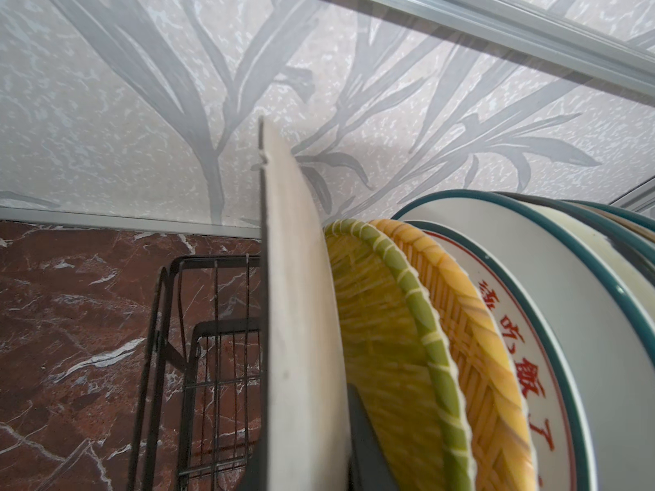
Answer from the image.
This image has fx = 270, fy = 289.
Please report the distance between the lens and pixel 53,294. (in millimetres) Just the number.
379
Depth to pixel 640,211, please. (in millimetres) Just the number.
572
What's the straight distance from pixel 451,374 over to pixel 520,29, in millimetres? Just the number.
349
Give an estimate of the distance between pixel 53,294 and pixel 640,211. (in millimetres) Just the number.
1049
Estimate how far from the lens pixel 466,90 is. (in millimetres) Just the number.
367
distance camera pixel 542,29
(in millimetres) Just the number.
279
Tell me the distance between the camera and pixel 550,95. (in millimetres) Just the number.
385
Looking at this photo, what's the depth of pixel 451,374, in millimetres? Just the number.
82
